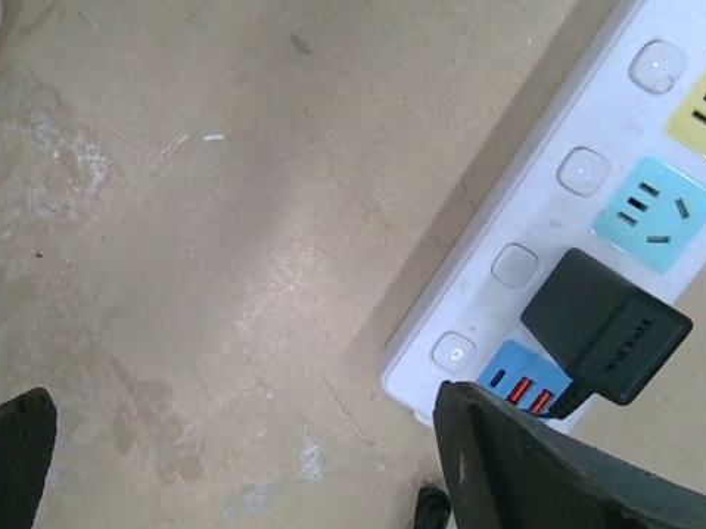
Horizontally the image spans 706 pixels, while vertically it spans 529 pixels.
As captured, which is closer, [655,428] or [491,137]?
[491,137]

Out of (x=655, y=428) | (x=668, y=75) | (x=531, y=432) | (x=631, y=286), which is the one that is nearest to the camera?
(x=531, y=432)

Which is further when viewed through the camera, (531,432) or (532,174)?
(532,174)

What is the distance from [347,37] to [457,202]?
0.083 meters

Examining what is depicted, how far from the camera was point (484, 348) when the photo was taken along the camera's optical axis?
0.848 ft

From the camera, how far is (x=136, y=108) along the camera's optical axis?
0.273m

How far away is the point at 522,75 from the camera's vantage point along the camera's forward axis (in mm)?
264

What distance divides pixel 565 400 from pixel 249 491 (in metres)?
0.171

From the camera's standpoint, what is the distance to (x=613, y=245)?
0.248 m

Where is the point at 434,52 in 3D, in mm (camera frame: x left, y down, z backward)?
(-32, -86, -264)

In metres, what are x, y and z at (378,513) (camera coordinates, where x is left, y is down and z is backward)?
(-0.012, 0.124, -0.313)

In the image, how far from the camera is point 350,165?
0.275 metres

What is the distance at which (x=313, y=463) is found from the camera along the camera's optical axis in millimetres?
308

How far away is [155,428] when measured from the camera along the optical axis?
0.308 m

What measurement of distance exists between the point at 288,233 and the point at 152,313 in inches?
3.02

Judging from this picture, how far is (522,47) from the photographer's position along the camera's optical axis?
0.262m

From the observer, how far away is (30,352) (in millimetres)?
302

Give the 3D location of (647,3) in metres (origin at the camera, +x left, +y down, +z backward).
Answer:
(-0.100, -0.089, -0.229)

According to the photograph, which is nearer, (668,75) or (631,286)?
(631,286)

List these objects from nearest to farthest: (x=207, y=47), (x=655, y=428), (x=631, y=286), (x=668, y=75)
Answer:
(x=631, y=286)
(x=668, y=75)
(x=207, y=47)
(x=655, y=428)

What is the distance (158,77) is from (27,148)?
71 millimetres

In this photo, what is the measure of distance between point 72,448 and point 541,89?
280mm

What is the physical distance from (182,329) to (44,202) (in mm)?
87
